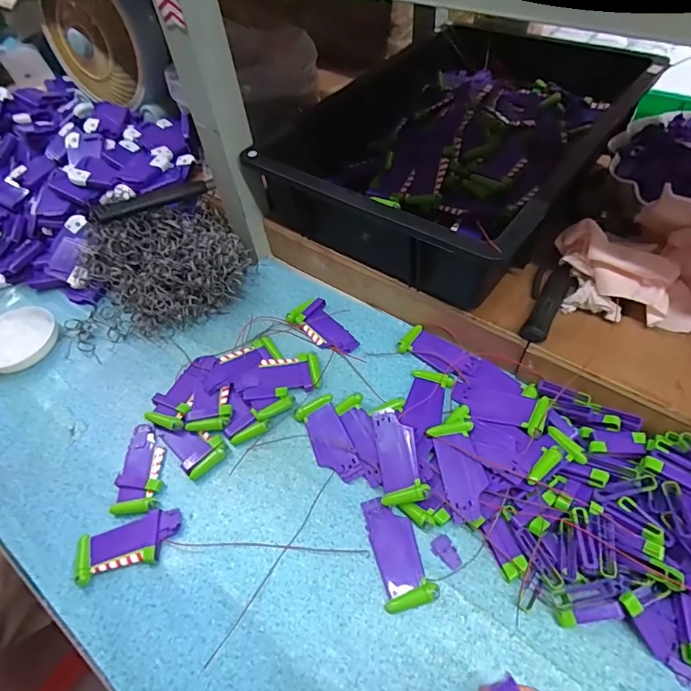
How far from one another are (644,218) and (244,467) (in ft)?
1.528

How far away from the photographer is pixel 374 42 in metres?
0.932

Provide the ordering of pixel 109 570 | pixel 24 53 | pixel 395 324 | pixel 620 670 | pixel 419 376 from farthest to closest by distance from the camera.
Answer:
pixel 24 53 → pixel 395 324 → pixel 419 376 → pixel 109 570 → pixel 620 670

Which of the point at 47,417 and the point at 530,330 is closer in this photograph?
the point at 530,330

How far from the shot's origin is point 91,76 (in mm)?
685

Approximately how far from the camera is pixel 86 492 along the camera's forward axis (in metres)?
0.436

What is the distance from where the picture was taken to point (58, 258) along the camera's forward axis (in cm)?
57.9

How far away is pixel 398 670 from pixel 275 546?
0.436 feet

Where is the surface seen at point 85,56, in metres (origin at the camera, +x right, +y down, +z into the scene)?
(-0.376, -0.418, 0.651)

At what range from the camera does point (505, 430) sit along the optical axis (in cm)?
41.5

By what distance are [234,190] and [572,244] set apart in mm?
365

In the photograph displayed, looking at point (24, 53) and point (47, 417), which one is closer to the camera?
point (47, 417)

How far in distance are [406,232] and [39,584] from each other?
0.446 metres

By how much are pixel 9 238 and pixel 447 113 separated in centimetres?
63.0

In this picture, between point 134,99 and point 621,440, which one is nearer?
point 621,440

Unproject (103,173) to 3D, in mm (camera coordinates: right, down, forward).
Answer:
(-338, -240, 628)

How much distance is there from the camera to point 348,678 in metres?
0.333

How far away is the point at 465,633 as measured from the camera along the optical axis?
1.123 feet

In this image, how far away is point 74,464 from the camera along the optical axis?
455 millimetres

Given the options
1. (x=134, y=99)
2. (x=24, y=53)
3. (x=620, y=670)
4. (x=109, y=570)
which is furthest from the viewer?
(x=24, y=53)

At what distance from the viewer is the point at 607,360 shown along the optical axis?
1.335ft

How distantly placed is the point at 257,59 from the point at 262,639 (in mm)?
665

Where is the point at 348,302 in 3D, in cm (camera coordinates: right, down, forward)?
(0.4, -5.3, 55.5)
